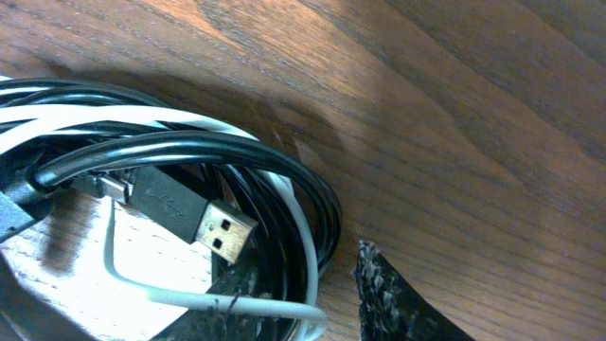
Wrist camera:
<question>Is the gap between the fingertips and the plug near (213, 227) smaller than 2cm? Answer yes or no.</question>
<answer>No</answer>
